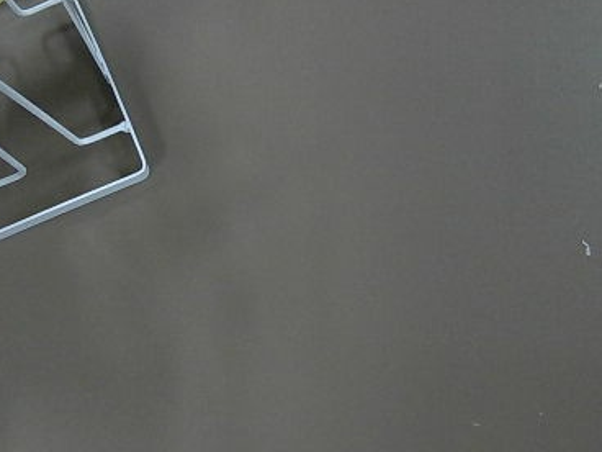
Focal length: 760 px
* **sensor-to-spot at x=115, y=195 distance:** 38.5 centimetres
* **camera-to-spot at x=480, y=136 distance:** 40.3 centimetres
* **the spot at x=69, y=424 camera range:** 36.9 centimetres
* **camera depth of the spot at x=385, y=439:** 37.9 centimetres
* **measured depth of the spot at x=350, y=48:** 40.5 centimetres
